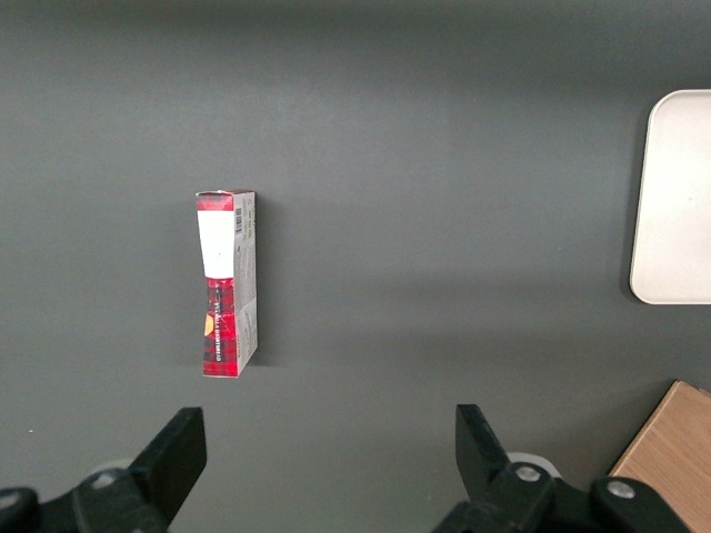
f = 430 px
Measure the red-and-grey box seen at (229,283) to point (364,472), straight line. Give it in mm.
341

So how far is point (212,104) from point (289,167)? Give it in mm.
114

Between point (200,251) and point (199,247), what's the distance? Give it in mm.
6

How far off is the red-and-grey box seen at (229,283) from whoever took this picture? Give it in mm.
449

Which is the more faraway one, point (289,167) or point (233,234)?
point (289,167)

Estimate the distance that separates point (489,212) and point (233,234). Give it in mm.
306

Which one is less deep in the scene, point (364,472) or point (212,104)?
point (212,104)

